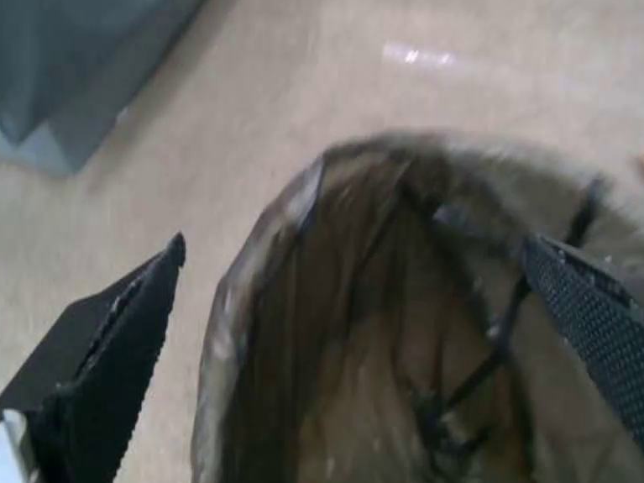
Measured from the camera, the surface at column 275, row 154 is sixty-six centimetres away.
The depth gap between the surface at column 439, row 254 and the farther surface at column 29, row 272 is twenty-six centimetres.
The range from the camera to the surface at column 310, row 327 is twenty-nine centimetres.
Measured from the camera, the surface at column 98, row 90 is sixty-four centimetres away.
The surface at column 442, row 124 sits sixty-seven centimetres from the camera.
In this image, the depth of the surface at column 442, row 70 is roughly seventy-four centimetres.
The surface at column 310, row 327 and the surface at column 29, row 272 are forty-six centimetres apart.
